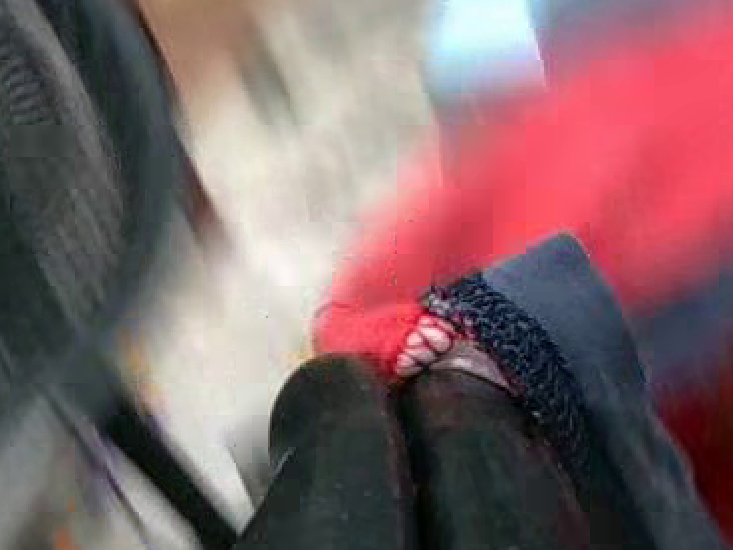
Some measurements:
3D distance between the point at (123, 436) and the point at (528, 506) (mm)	567
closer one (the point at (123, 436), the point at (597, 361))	point at (597, 361)
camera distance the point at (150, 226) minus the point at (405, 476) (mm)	302
